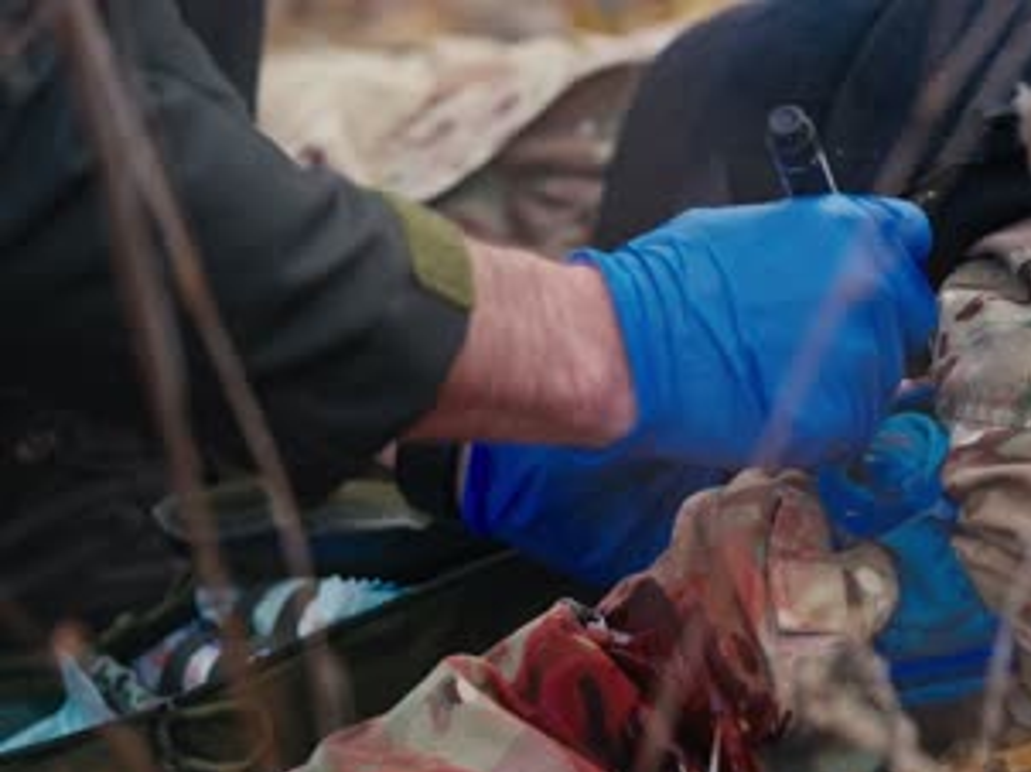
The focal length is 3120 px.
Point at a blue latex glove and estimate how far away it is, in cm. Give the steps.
Position in the image: (766, 326)
Edge pixels: (633, 377), (920, 271)
Apparent size = √((920 − 633)² + (377 − 271)²) = 306 px
Physical size ≈ 10.5 cm
Distance = focal length × physical size ÷ apparent size = 3120 × 10.5 ÷ 306 = 107.1 cm
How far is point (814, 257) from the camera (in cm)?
108.2
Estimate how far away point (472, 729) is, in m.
1.001
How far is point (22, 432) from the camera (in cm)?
125.5
